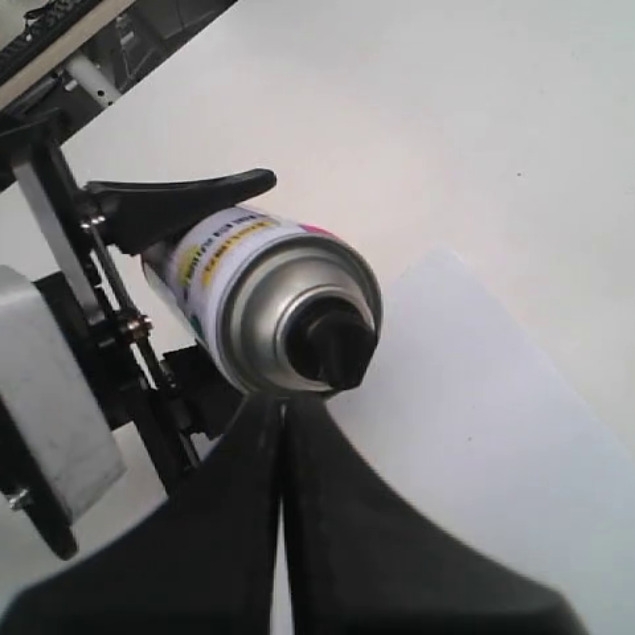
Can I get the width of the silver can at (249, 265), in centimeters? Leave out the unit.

5.9

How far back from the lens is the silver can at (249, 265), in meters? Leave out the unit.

0.206

